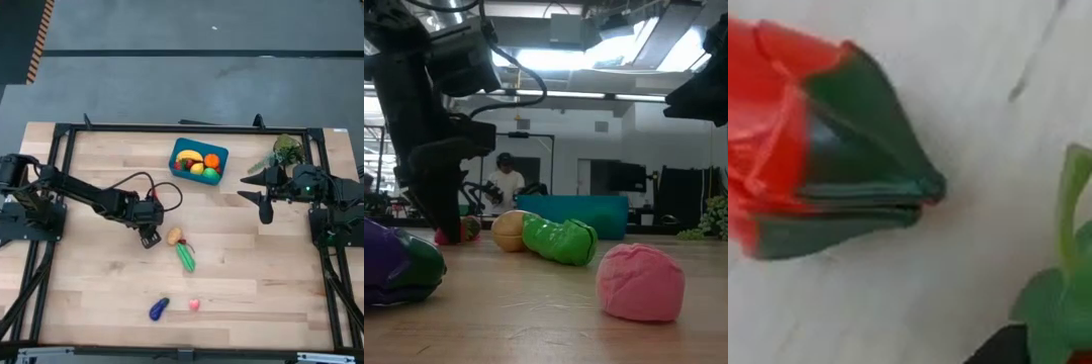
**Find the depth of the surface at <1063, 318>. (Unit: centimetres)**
The surface at <1063, 318> lies at roughly 8.5 centimeters from the camera.

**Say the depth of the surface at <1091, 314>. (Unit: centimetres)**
The surface at <1091, 314> appears at a camera distance of 8.4 centimeters.

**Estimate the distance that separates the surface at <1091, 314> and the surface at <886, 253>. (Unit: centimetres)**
distance from the surface at <1091, 314> to the surface at <886, 253> is roughly 3.8 centimeters

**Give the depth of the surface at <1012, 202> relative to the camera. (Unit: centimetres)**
Seen from the camera, the surface at <1012, 202> lies at a depth of 10.8 centimeters.

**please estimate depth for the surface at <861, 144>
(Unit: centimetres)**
The surface at <861, 144> sits 9.0 centimeters from the camera.

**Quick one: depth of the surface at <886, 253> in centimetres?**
The camera sees the surface at <886, 253> at a depth of 11.1 centimeters.

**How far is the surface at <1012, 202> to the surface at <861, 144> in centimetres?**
The segment joining the surface at <1012, 202> and the surface at <861, 144> has a length of 3.0 centimeters.

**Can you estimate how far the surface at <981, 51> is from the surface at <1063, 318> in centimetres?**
The estimated distance from the surface at <981, 51> to the surface at <1063, 318> is 4.7 centimeters.

